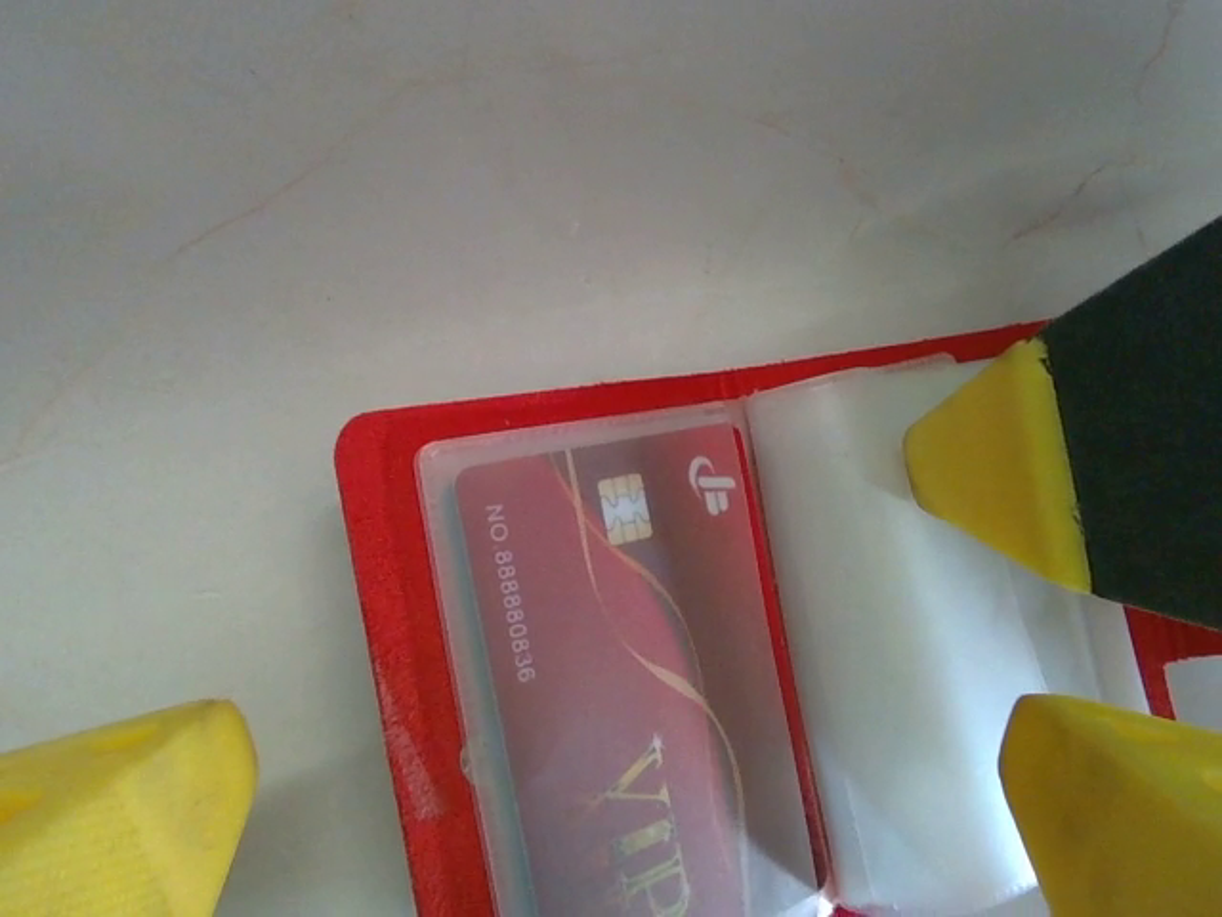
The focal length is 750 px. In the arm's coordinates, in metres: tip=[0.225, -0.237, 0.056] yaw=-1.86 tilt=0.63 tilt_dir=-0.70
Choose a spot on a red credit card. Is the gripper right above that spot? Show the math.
Red credit card: pixel (613, 553)
Going straight down, the gripper lands at: (581, 701)
Gap right in the image ~ 0.007 m
Gap up in the image ~ 0.023 m
Image right, in the arm's axes = (cos(yaw), sin(yaw)) = (cos(-1.86), sin(-1.86)) = (-0.285, -0.958)
Image up, in the arm's axes = (-sin(yaw), cos(yaw)) = (0.958, -0.285)
Move = gap right * image right + gap up * image up = 0.007 * (-0.285, -0.958) + 0.023 * (0.958, -0.285) = (0.020, -0.013) m
Goal = tip + move = (0.225, -0.237) + (0.020, -0.013) = (0.245, -0.250) m
Distance to move = sqrt(0.020**2 + (-0.013)**2) = 0.024 m
Lined up (within 0.02 m)? 0.024 >= 0.02, so no
